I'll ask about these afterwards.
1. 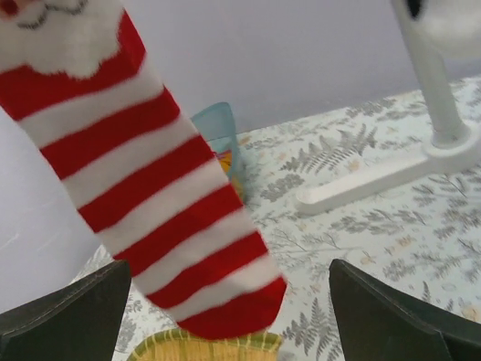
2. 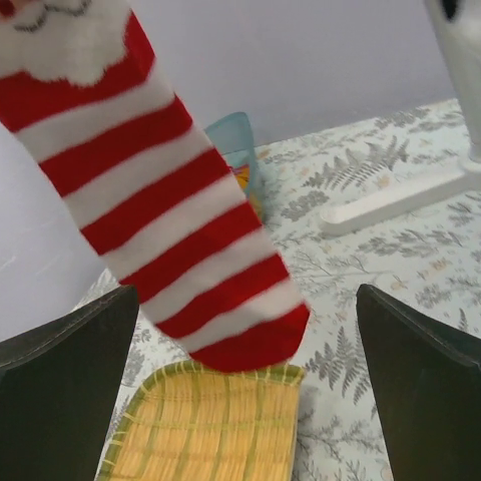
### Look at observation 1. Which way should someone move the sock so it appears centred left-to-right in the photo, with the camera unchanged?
Right.

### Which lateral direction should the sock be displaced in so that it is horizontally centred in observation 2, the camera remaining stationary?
Right.

